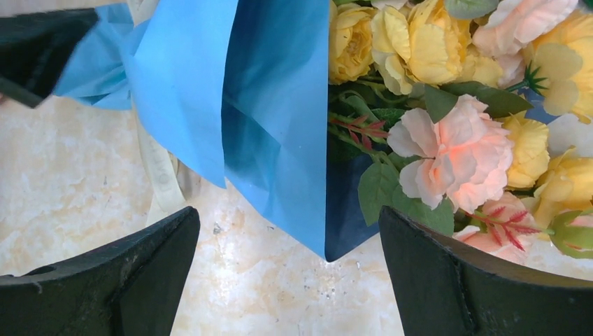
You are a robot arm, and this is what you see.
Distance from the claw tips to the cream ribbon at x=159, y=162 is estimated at 183mm.
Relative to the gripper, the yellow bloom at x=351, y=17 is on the right.
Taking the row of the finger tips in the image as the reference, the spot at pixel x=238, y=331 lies below it.
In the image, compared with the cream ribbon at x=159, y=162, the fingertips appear lower.
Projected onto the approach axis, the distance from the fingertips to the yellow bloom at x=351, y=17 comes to 114mm.
